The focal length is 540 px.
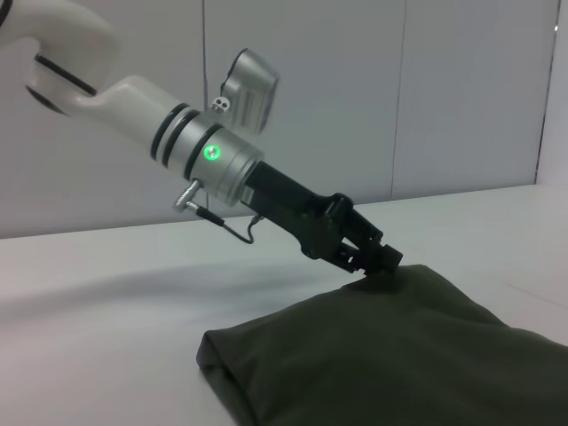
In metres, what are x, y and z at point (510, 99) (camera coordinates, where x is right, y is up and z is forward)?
(0.480, 0.249, 1.177)

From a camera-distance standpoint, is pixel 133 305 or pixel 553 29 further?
pixel 553 29

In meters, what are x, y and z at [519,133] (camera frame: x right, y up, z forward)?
(0.516, 0.181, 1.215)

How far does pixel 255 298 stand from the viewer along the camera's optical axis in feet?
1.874

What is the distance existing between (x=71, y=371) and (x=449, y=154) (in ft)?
3.004

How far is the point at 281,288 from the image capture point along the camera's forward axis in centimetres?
60.2

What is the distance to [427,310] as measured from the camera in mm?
515

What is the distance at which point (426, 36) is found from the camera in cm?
103.3

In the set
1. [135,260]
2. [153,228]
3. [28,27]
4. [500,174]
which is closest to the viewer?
[28,27]

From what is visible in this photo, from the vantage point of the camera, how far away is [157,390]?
398mm

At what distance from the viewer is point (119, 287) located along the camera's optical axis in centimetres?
59.4

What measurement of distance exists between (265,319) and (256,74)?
243 millimetres

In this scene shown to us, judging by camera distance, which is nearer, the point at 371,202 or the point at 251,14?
the point at 251,14

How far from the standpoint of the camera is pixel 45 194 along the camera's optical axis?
2.578 ft

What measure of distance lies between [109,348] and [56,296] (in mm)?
142

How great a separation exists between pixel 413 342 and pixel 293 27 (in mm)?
623

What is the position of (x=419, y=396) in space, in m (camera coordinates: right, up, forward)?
(0.090, -0.126, 0.375)

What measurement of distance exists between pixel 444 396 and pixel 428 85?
0.804m

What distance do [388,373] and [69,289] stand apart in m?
0.361

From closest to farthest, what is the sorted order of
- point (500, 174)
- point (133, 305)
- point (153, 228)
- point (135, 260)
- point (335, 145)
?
point (133, 305) → point (135, 260) → point (153, 228) → point (335, 145) → point (500, 174)

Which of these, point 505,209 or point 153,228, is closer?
point 153,228

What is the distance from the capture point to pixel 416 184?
1123 millimetres

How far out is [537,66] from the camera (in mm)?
1183
